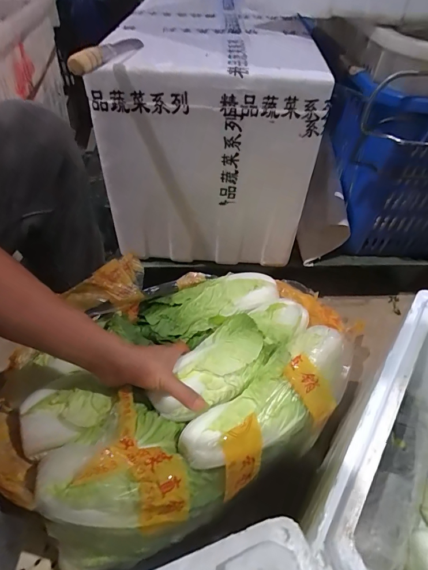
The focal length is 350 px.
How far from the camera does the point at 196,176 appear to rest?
64.8 centimetres

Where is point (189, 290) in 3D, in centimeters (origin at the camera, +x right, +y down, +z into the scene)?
(-4.7, 1.0, 67.4)

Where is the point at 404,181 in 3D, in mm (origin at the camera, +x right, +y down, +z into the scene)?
(366, -201, 678)

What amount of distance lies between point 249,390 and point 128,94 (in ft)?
1.585

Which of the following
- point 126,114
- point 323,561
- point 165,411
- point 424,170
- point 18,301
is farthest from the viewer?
point 424,170

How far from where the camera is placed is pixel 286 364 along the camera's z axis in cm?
51.9

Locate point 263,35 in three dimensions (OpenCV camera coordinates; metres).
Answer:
(0.102, -0.508, 0.716)

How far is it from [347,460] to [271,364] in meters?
0.167

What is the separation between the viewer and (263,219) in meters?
0.715

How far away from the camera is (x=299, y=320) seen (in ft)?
2.073

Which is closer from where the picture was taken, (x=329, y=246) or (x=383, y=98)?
(x=383, y=98)

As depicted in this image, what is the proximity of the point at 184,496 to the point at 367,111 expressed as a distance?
2.145ft

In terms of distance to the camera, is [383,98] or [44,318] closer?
[44,318]

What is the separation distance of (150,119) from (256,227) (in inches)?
11.37

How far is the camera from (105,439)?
0.414 meters

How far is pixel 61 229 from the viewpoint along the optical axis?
518 mm

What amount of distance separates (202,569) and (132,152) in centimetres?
58.6

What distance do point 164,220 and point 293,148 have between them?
11.18 inches

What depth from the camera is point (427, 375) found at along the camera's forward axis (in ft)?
2.175

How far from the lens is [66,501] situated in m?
0.383

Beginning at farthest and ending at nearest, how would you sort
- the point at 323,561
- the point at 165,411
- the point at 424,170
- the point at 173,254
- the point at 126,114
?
1. the point at 173,254
2. the point at 424,170
3. the point at 126,114
4. the point at 165,411
5. the point at 323,561

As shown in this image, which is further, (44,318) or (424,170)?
(424,170)

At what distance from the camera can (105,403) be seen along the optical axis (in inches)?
18.48
